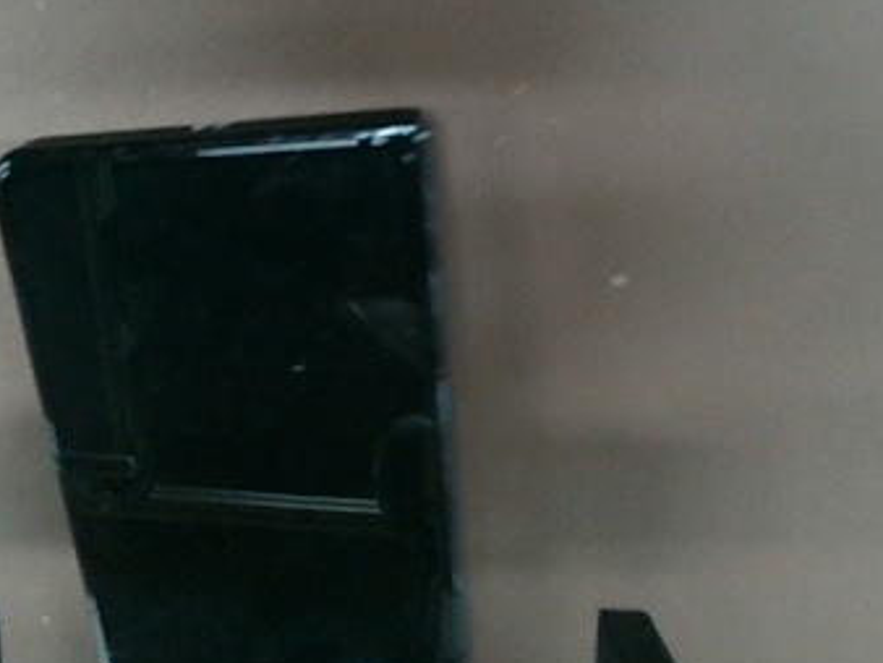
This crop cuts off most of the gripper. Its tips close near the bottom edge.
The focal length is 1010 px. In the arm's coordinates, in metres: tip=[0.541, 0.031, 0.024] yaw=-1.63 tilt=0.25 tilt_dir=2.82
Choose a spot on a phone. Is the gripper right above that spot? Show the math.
Phone: pixel (252, 499)
Where the gripper would land: (321, 553)
Offset right in the picture: about -0.012 m
Offset up in the picture: about 0.011 m
Picture right, in the arm's axes = (cos(yaw), sin(yaw)) = (cos(-1.63), sin(-1.63)) = (-0.059, -0.998)
Picture up, in the arm's axes = (-sin(yaw), cos(yaw)) = (0.998, -0.059)
Move = offset right * picture right + offset up * picture up = -0.012 * (-0.059, -0.998) + 0.011 * (0.998, -0.059) = (0.012, 0.011) m
New position = tip + move = (0.541, 0.031) + (0.012, 0.011) = (0.553, 0.042) m
Length of the move = sqrt(0.012^2 + 0.011^2) = 0.016 m
Lined up (within 0.02 m)? 0.016 < 0.02, so yes
